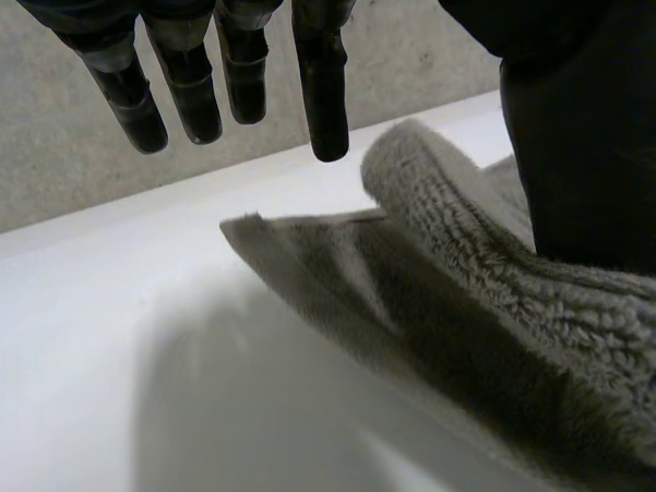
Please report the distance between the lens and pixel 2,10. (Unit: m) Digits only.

0.484

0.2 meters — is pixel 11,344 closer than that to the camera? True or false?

False

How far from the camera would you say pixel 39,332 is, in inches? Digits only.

12.3

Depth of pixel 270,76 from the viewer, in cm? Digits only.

60.4

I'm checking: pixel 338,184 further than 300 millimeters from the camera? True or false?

True

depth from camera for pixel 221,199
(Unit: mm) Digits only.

495

